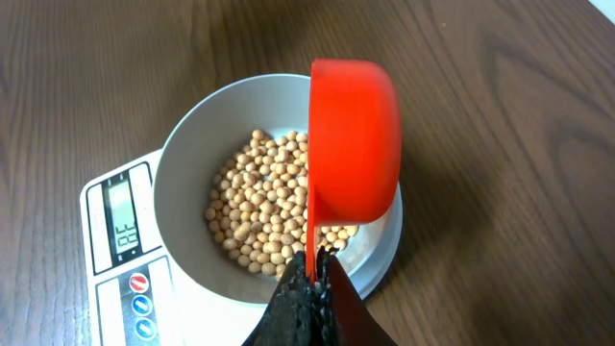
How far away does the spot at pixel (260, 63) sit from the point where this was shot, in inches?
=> ~11.3 in
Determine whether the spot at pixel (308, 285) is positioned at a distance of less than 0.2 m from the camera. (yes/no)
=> Yes
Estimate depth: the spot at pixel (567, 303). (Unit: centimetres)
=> ~19.8 cm
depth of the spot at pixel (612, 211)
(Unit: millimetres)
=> ~216 mm
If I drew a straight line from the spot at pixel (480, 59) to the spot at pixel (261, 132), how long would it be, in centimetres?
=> ~20.7 cm
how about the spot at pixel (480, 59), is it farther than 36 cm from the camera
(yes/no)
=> No
